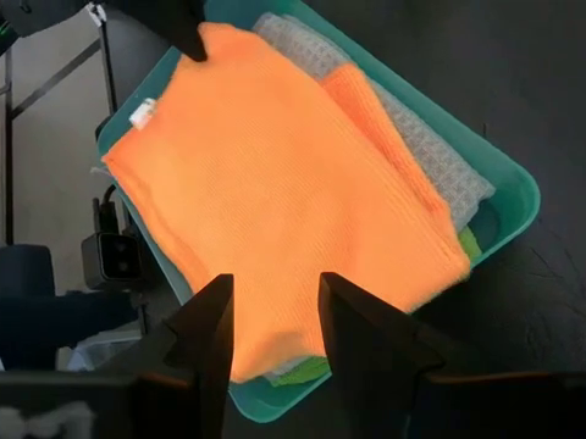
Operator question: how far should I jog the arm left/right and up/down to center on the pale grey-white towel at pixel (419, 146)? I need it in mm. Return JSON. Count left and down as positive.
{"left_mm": -84, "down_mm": -20}

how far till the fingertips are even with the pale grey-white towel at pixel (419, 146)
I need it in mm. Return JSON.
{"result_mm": 109}

